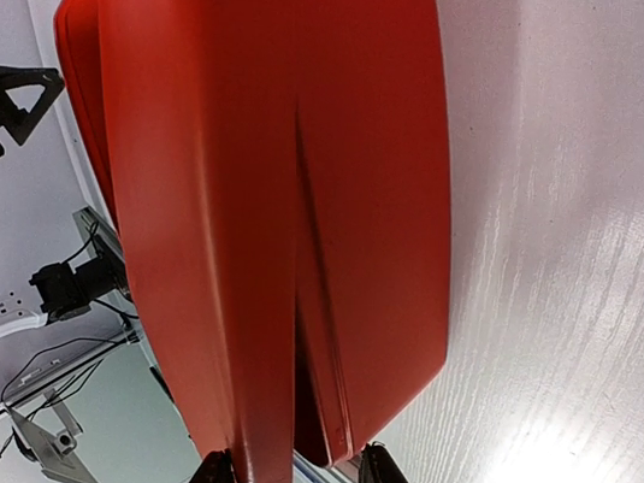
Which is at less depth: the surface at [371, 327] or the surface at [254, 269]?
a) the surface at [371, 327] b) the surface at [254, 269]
b) the surface at [254, 269]
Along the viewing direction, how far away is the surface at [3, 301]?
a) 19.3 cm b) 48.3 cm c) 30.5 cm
b) 48.3 cm
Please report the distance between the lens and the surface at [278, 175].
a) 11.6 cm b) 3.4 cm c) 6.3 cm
c) 6.3 cm
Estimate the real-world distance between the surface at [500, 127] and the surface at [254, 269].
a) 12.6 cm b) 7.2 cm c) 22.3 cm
b) 7.2 cm
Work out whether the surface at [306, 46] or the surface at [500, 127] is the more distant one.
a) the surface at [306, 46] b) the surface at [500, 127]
b) the surface at [500, 127]
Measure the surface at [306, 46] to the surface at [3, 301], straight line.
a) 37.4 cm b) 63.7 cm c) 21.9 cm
b) 63.7 cm
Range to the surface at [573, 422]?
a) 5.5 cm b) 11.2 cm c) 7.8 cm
b) 11.2 cm
